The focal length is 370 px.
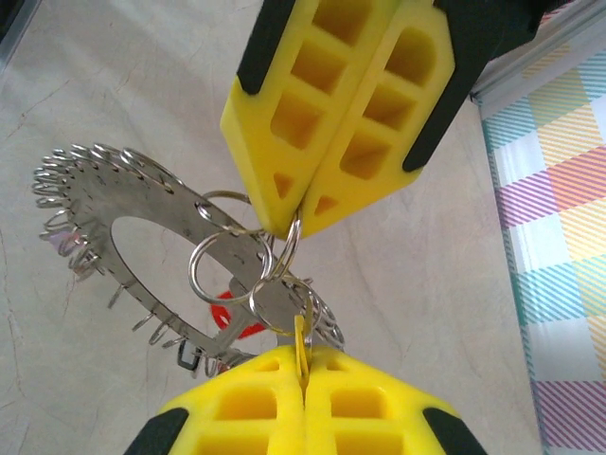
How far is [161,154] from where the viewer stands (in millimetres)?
346

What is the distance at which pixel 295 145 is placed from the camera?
9.1 cm

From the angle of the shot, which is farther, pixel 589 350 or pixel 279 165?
pixel 589 350

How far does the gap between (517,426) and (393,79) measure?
1.906ft

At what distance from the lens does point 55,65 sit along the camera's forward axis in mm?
319

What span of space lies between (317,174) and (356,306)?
34.4 centimetres

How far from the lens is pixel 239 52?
0.445 metres

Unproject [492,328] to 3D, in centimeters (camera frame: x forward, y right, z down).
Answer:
(54.1, 28.4, 14.6)

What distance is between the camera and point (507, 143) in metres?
0.733

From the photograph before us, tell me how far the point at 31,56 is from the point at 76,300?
8.30 inches

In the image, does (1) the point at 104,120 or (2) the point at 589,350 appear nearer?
(1) the point at 104,120

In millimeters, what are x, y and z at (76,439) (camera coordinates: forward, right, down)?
(246, -148, 140)

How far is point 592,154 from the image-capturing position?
0.601 meters

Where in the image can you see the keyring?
(114,199)

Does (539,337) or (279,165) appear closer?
(279,165)

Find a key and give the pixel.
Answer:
(302,337)

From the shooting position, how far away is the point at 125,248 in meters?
0.301

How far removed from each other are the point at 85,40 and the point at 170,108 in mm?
94

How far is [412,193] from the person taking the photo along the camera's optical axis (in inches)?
21.29
